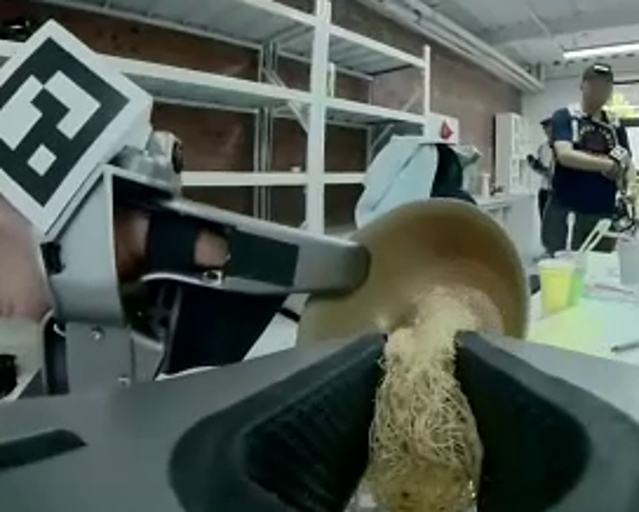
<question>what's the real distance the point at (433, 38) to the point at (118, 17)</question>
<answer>Just about 2.90 m.</answer>
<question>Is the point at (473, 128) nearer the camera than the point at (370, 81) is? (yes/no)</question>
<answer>No.</answer>
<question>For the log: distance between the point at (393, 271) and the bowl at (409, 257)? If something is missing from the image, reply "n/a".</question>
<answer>I'd say 0.01 m.</answer>
